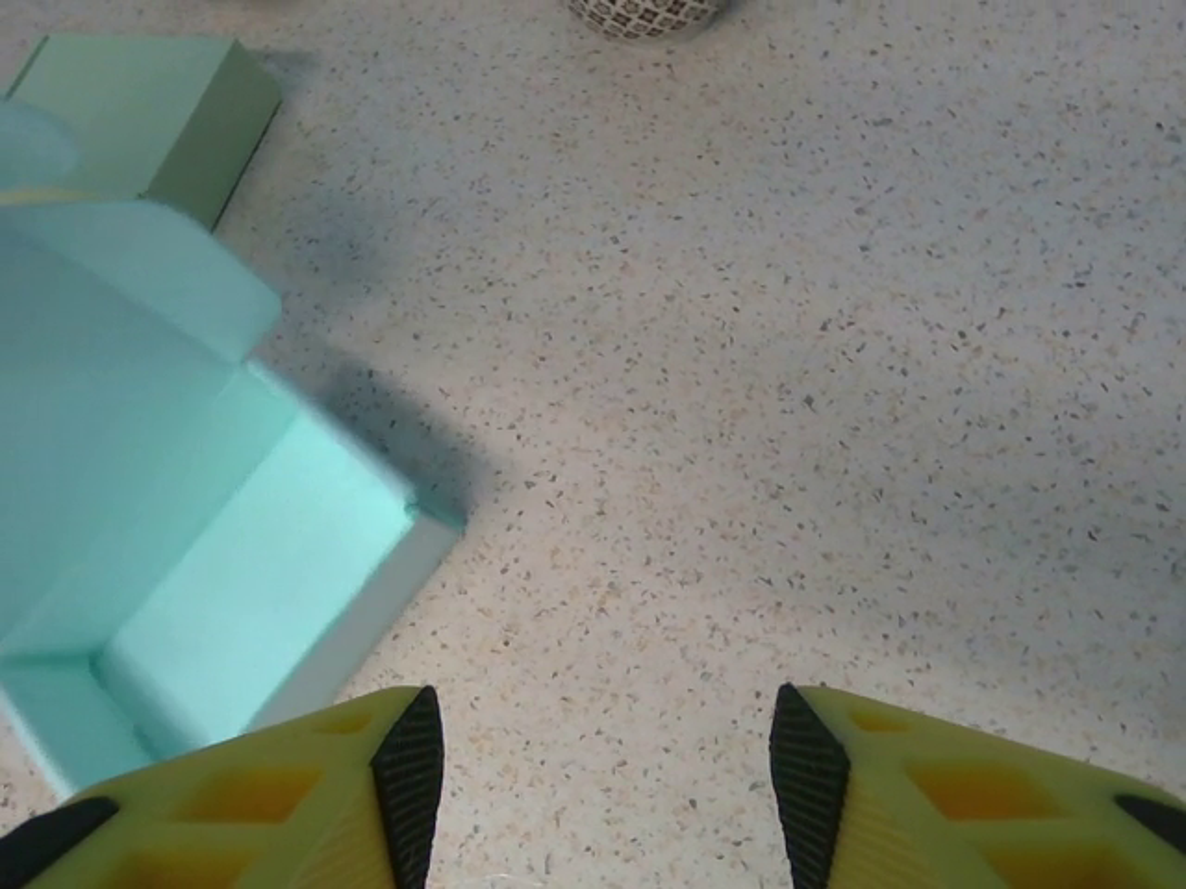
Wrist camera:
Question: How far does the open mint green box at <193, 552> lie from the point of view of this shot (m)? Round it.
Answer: I'd estimate 0.31 m.

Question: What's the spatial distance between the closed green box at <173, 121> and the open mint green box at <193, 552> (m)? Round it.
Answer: approx 0.22 m

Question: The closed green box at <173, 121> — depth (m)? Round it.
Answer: Approximately 0.36 m.

